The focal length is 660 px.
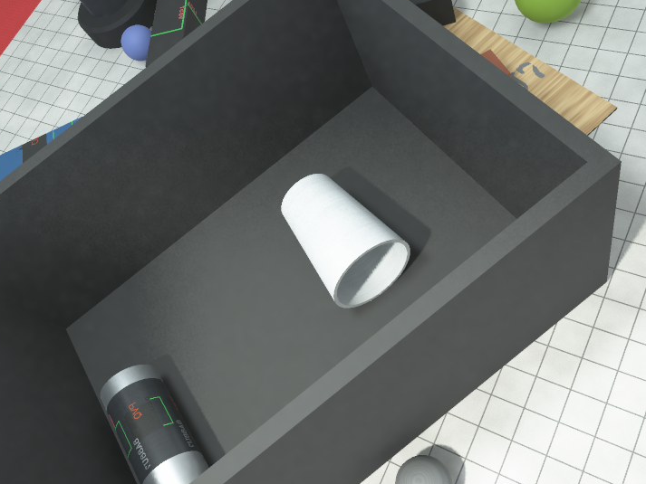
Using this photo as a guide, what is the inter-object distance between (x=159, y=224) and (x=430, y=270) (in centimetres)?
25.2

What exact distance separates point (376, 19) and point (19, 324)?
0.383 m

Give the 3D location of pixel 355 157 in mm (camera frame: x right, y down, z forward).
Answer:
(30, -78, 612)

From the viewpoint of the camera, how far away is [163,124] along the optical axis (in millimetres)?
534

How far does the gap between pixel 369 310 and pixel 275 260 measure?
102mm

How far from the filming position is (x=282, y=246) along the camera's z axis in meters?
0.595

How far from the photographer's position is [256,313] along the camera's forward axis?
574 millimetres

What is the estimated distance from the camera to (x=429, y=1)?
24.45 inches

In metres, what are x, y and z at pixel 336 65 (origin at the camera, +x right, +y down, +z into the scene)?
(0.012, -0.160, 0.597)

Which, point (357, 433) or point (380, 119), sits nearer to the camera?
point (357, 433)

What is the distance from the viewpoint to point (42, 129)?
30.80 inches

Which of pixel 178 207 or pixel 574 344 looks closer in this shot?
pixel 574 344

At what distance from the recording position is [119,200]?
0.563m

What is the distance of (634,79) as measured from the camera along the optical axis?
560 mm

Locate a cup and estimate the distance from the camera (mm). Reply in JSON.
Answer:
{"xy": [343, 241], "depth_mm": 494}

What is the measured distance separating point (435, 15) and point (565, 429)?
398mm

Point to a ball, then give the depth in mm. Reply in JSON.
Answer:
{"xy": [136, 42], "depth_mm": 743}

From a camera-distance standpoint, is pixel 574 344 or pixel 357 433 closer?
pixel 357 433

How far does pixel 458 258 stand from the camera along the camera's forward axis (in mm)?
535
